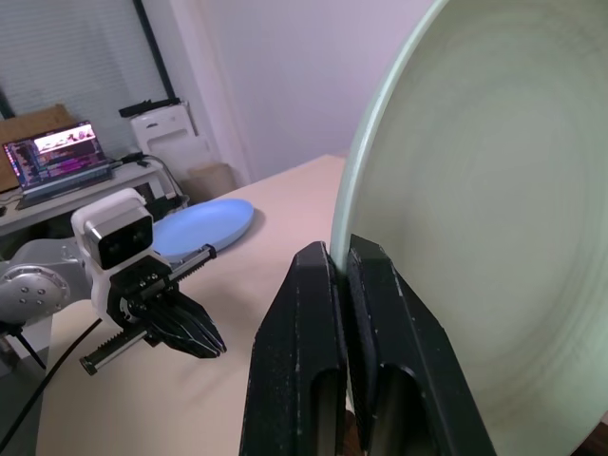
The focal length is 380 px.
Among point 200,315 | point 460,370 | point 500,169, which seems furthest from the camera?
point 200,315

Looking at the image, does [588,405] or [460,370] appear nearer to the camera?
[460,370]

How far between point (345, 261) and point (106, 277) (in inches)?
9.50

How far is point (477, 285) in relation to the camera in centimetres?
13.5

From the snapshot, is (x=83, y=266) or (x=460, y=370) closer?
(x=460, y=370)

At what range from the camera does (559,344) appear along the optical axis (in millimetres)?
164

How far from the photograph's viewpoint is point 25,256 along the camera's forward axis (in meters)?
0.319

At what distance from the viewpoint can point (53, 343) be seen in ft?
1.495

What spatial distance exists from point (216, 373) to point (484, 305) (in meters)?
0.289

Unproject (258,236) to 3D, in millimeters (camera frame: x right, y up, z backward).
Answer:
(-63, -13, -595)

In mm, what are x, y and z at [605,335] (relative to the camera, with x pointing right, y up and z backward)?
(135, -48, -163)

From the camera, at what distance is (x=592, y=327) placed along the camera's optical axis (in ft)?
0.543

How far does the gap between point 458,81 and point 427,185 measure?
33 mm

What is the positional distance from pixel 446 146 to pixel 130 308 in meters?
0.242

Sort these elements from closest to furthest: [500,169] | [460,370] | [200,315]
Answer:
[460,370]
[500,169]
[200,315]

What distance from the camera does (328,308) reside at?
0.221 feet

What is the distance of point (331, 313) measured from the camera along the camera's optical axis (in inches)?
2.61

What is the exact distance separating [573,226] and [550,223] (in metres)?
0.018

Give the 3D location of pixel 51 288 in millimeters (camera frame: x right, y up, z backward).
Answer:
(-210, -51, -315)

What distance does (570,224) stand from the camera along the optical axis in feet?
0.524

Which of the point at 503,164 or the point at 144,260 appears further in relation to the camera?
the point at 144,260

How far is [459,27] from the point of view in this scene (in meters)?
0.104

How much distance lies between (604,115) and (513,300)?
0.081m
